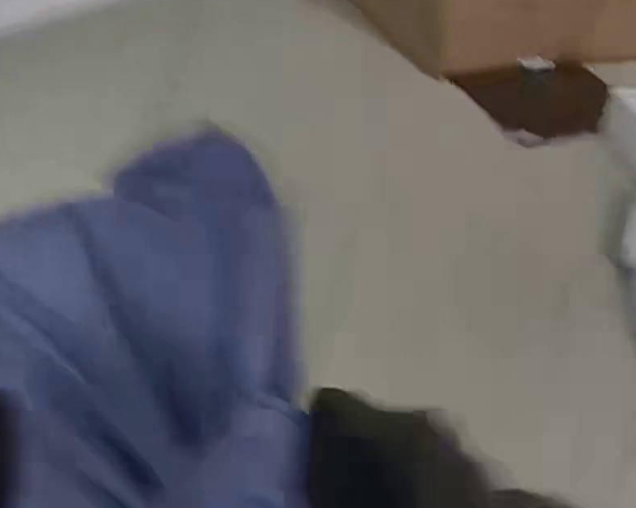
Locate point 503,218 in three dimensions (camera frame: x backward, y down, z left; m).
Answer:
(-0.459, -0.031, -0.192)

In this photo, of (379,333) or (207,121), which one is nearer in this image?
(379,333)

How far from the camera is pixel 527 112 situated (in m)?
0.577

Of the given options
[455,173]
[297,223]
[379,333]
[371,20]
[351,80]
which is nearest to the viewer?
[379,333]

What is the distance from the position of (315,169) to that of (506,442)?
0.323 metres

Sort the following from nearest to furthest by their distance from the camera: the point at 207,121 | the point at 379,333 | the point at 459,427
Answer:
the point at 459,427 → the point at 379,333 → the point at 207,121

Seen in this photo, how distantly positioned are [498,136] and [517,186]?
8.5 centimetres

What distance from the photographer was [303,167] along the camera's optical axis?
1.630 feet

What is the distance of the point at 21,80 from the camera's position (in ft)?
2.139

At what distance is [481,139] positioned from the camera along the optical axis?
0.540 metres

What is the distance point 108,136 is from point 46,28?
540 mm

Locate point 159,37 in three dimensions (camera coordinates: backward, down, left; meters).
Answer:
(-0.720, -0.384, 0.262)

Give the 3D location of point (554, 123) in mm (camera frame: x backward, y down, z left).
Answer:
(-564, -155, -324)

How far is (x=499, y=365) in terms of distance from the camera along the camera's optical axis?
1.184 feet

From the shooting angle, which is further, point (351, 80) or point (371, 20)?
point (371, 20)

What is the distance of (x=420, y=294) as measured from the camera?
1.316 feet

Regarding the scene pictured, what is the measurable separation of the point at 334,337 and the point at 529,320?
174 millimetres

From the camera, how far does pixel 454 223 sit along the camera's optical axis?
45.2 centimetres

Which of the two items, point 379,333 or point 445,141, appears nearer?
point 379,333

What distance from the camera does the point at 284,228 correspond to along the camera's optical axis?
43.5 cm

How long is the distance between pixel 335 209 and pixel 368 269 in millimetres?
77

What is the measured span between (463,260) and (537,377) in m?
0.125

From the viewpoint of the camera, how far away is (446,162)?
1.676 ft
